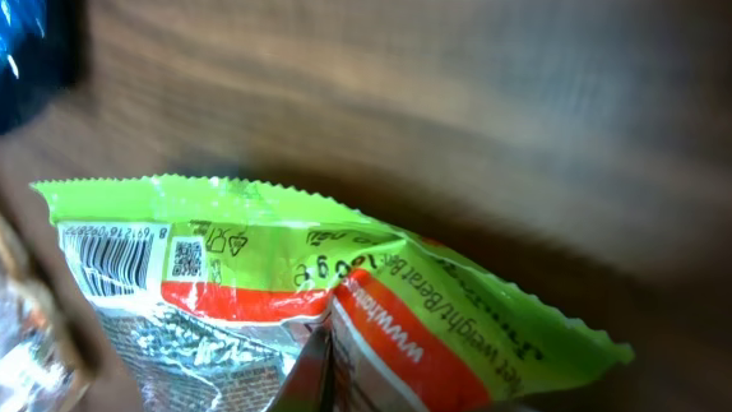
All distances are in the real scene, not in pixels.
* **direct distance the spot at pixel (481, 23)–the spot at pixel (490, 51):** 0.005 m.
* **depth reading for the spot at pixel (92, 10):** 0.135 m.
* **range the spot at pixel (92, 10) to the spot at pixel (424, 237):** 0.136 m.
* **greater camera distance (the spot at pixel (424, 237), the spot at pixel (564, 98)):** The spot at pixel (424, 237).
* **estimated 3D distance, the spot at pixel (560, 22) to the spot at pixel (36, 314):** 0.306 m.
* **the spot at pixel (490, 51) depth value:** 0.069 m.
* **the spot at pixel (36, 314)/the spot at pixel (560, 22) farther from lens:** The spot at pixel (36, 314).
